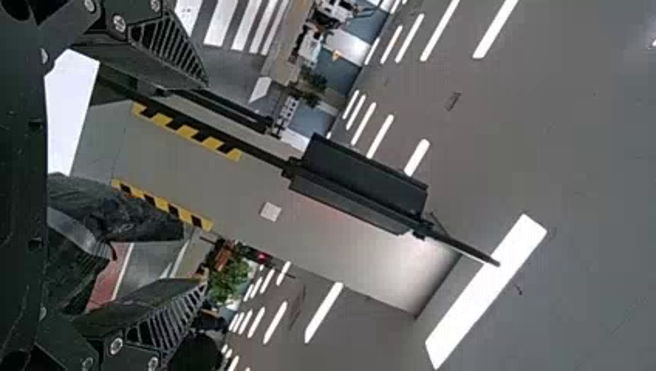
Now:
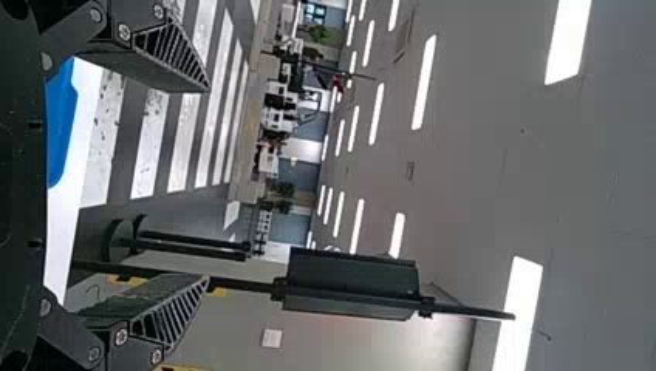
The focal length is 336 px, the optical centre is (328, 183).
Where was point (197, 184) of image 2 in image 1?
[234, 46]
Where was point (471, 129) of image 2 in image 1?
[538, 74]
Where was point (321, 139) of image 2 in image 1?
[370, 41]
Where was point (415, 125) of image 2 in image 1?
[477, 54]
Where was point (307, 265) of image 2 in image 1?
[324, 154]
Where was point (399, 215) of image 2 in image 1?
[424, 142]
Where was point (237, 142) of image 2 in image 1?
[284, 16]
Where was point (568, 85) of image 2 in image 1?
out of view
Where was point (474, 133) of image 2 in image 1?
[539, 80]
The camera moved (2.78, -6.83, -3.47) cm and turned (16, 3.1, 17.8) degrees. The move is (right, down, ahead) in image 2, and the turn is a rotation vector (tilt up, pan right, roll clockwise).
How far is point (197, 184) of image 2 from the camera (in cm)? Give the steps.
Same point in image 1: (234, 46)
Lens distortion: small
With the camera's turn undone = (234, 46) rotated by (-16, -3.1, -17.8) degrees = (198, 179)
Parallax in y = 179 - 184 = -5 px, too small to triangulate
Depth by eye ≈ 399.7 cm
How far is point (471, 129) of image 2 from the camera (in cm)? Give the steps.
Same point in image 1: (538, 74)
Lens distortion: small
With the camera's turn undone = (538, 74) rotated by (-16, -3.1, -17.8) degrees = (475, 122)
Parallax in y = 122 - 129 = -7 px, too small to triangulate
Depth by eye ≈ 308.1 cm
